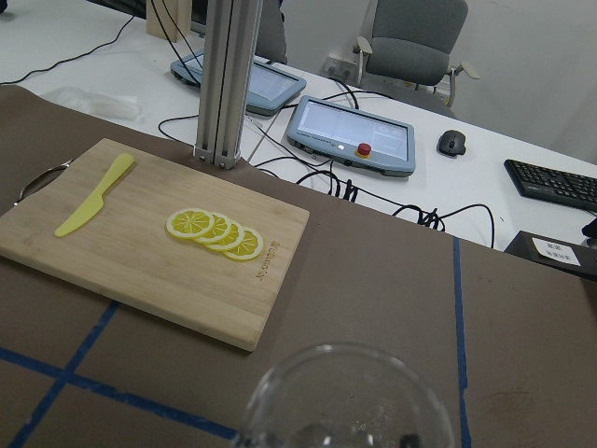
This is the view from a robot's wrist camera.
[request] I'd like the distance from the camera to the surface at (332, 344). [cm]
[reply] Somewhere near 48.8 centimeters.
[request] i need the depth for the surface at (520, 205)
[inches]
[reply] It's roughly 39.5 inches from the lens.
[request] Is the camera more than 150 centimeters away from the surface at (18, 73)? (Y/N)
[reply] N
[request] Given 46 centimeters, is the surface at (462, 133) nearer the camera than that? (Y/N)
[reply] N
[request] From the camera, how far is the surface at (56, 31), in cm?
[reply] Approximately 113.0 centimeters.
